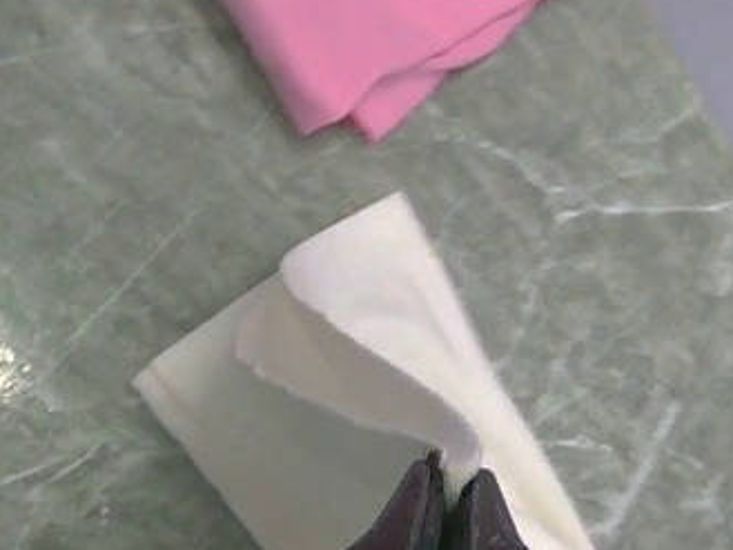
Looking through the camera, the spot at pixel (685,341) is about 53.4 centimeters away.
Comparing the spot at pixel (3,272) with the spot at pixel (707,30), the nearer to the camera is the spot at pixel (3,272).
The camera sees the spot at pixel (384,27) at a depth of 41.9 centimeters.
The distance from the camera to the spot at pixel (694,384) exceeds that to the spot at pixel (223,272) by 13.3 centimeters.
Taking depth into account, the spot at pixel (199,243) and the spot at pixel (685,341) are 31.1 centimeters apart.
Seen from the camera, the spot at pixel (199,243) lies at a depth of 39.7 centimeters.
